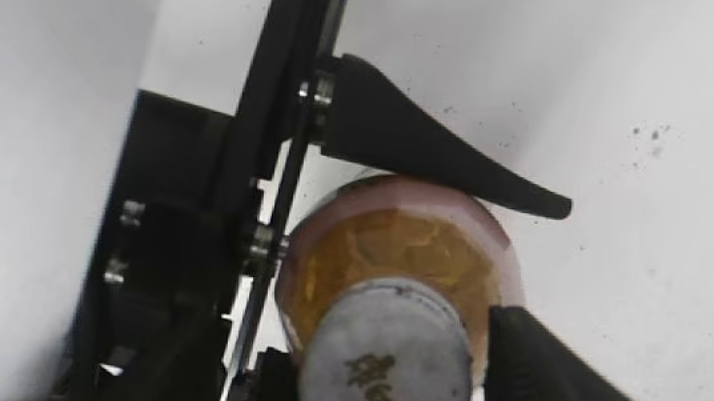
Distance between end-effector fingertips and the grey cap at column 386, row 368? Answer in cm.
It's 1 centimetre.
